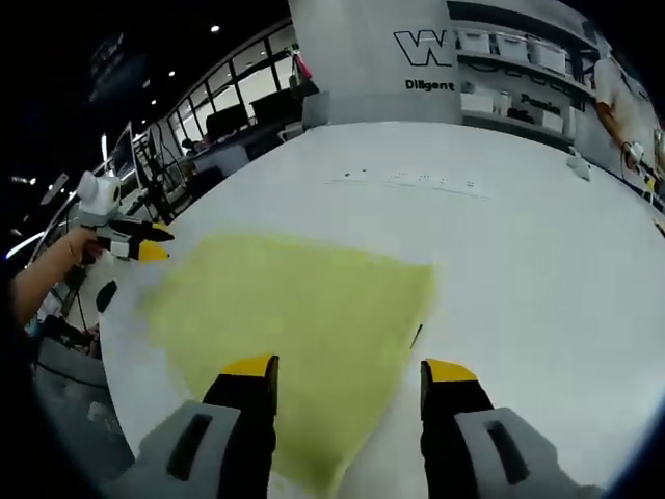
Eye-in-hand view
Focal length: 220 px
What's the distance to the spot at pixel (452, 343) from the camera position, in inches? Somewhere near 5.9 in.
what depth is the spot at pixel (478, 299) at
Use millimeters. Its depth is about 170 mm.
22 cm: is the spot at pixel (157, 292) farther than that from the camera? Yes
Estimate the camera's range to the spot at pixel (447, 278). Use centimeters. 19.5 cm from the camera.
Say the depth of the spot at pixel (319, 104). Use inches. Somewhere near 68.6 in.
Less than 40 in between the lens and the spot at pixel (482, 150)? Yes
